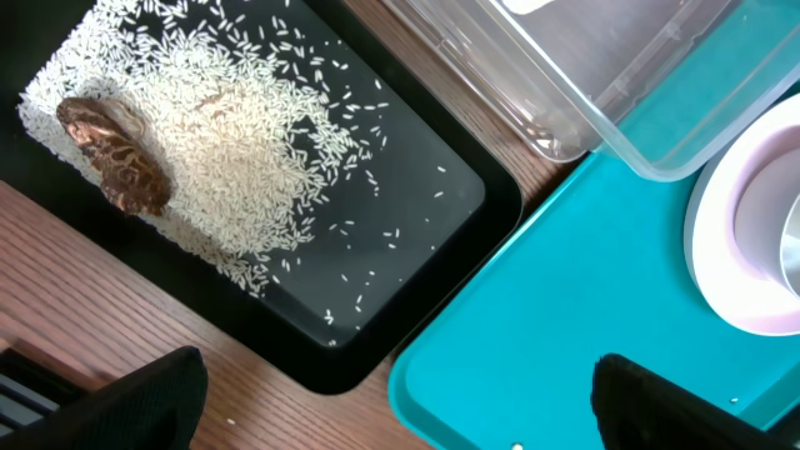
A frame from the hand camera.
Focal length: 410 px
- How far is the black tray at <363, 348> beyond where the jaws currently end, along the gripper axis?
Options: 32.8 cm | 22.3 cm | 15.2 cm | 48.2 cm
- 15.2 cm
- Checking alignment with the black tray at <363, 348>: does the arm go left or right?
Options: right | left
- left
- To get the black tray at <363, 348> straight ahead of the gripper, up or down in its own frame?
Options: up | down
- down
